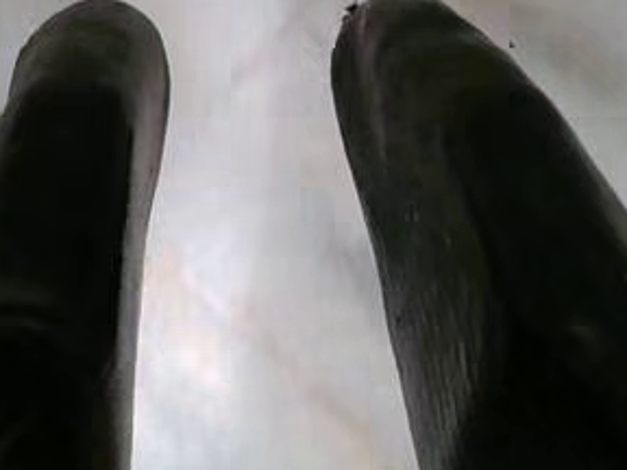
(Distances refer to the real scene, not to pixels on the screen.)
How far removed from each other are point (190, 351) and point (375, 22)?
59.4 cm

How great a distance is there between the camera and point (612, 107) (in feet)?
2.31

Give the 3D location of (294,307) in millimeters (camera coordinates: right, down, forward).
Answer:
(-16, 54, 678)

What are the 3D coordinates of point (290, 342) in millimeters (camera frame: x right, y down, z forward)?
(-19, 80, 684)

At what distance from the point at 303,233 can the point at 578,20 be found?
26.6 cm

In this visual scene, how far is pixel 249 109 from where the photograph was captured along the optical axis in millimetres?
633

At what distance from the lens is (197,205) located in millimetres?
641

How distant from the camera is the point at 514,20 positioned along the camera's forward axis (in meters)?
0.67

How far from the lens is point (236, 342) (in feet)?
2.21

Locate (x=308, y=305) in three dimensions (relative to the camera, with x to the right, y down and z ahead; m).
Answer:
(-0.006, 0.052, 0.680)

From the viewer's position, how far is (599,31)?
68.5 centimetres

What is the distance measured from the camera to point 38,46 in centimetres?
8.2

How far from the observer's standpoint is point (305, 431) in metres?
0.70

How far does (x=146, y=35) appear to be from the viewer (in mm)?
89
